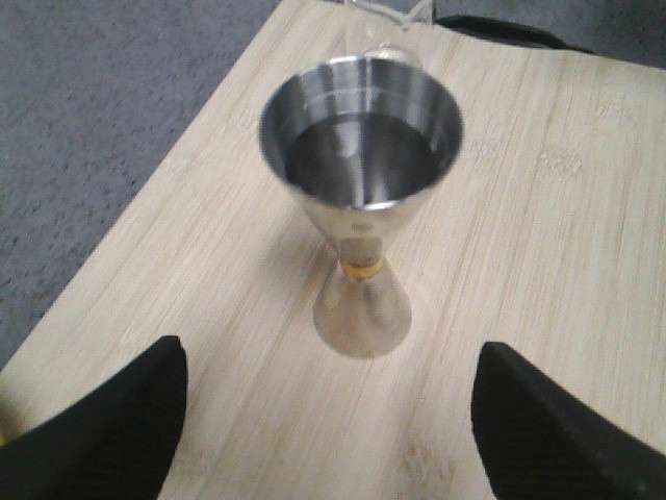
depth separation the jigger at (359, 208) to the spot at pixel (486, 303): 4 inches
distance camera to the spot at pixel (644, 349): 8 inches
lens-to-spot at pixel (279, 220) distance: 10 inches
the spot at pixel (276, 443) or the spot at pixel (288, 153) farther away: the spot at pixel (276, 443)
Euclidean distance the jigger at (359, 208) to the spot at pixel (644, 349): 6 inches
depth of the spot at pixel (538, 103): 11 inches
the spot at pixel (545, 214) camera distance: 9 inches
